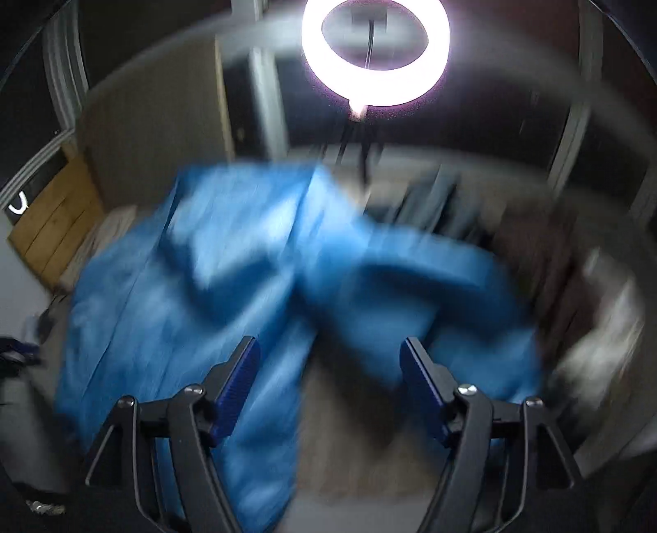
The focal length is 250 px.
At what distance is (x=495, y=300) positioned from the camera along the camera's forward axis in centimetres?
24.0

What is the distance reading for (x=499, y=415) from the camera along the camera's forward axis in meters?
0.061

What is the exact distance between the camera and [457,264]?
0.863ft

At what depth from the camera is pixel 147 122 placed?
1.280 ft

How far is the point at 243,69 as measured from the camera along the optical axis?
38.1cm

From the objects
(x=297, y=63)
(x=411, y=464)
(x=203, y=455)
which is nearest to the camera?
(x=203, y=455)

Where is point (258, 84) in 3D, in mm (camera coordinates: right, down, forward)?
(-154, -406, 418)

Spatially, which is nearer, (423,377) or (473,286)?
(423,377)

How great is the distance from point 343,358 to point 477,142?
628 millimetres

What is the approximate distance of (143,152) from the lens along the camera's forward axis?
437 millimetres

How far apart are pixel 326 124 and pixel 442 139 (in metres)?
0.297

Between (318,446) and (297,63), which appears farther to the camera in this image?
(297,63)

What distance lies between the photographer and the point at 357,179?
60.4cm

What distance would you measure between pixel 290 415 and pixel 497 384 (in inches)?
9.79

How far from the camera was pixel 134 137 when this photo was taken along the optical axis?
40.9cm

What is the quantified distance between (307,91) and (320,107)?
54 mm

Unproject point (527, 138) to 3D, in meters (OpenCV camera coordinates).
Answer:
(0.560, -0.379, 0.472)
